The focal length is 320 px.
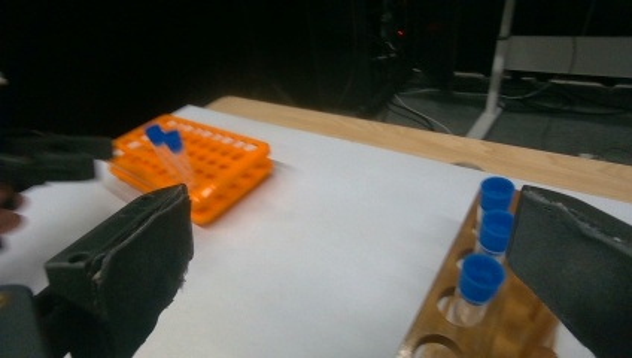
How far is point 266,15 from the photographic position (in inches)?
59.71

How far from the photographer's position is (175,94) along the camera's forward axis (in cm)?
129.4

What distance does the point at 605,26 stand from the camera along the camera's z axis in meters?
1.396

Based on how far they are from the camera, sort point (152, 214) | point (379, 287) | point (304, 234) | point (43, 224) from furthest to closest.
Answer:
point (43, 224)
point (304, 234)
point (379, 287)
point (152, 214)

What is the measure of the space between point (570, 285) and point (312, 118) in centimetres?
53.9

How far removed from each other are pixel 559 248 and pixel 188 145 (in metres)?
0.434

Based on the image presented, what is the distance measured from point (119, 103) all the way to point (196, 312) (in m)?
1.053

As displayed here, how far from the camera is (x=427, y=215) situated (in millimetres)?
331

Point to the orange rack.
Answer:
[216, 169]

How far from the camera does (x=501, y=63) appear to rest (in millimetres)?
1428

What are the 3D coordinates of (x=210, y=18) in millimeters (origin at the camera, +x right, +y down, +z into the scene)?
(-451, -698, 1395)

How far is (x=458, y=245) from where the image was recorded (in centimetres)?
19.3

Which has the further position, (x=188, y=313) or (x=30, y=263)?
(x=30, y=263)

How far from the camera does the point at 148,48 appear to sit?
1.152 m

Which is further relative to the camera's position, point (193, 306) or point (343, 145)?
point (343, 145)

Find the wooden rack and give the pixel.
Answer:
(447, 328)

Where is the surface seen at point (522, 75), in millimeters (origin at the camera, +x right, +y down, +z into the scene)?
(1165, -585, 1801)

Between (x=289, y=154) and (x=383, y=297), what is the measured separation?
25.6 cm

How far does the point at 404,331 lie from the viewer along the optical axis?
242 mm
